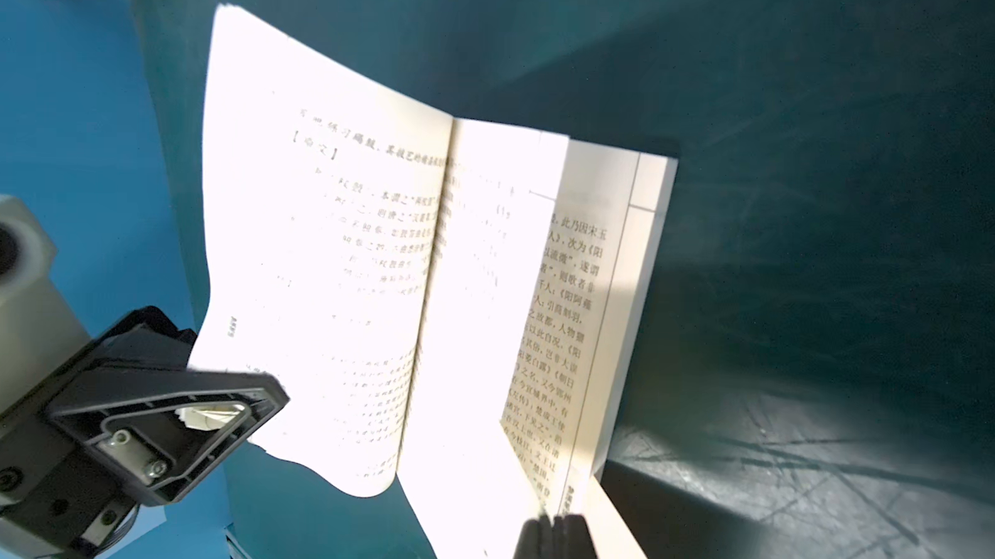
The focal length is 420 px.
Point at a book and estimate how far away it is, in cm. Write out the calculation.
Pixel: (432, 253)
Opposite edges: (207, 260), (617, 403)
Span in the image = sqrt((617 - 207)**2 + (403 - 260)**2) = 434 px
True span ~ 16.3 cm
Depth = focal length * true span / span in the image = 420 * 16.3 / 434 = 15.8 cm
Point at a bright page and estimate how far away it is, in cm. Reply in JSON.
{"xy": [322, 151], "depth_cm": 12.9}
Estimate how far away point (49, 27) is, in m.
0.516
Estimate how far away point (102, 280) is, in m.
0.533
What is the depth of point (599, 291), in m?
0.136
